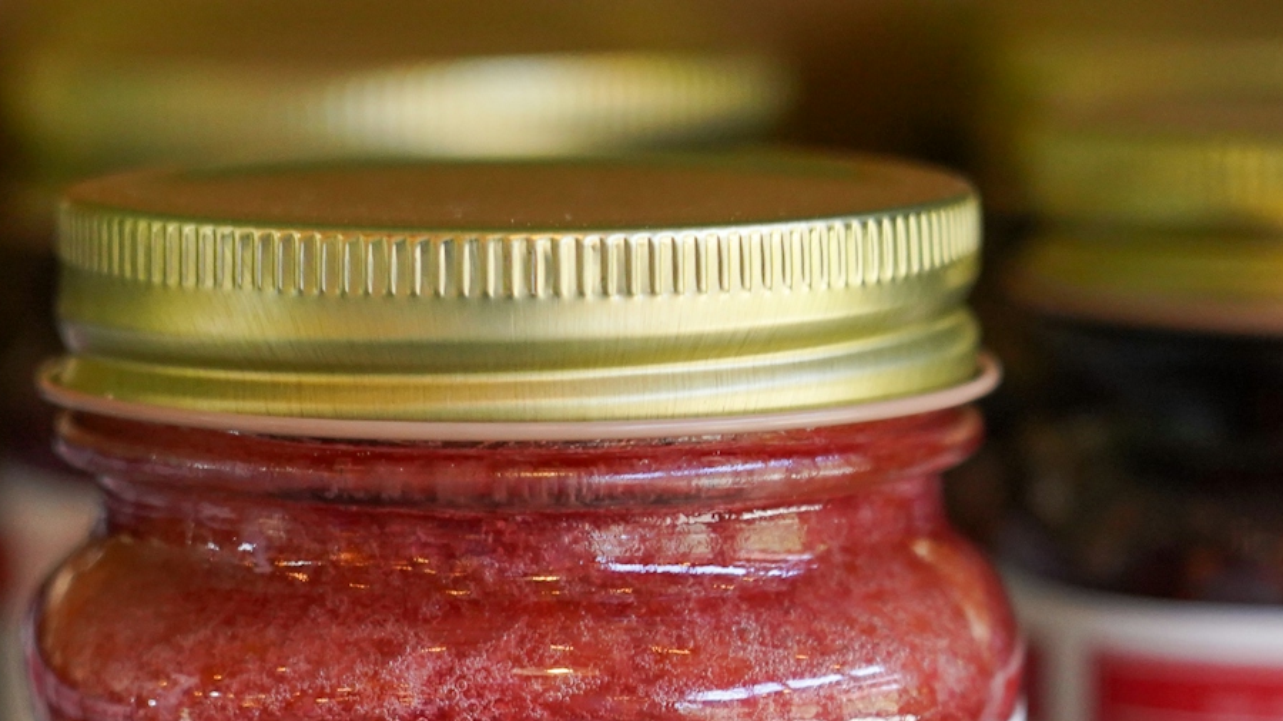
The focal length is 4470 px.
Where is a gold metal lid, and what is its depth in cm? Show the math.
Location: (521, 291)
Edges: (62, 298), (974, 275)
Size in the image = sqrt((974 - 62)**2 + (298 - 275)**2) = 912 px
Real size ~ 6.9 cm
Depth = focal length * real size / size in the image = 4470 * 6.9 / 912 = 33.8 cm
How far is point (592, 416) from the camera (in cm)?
33.4
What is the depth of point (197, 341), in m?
0.341
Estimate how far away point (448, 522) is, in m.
0.339
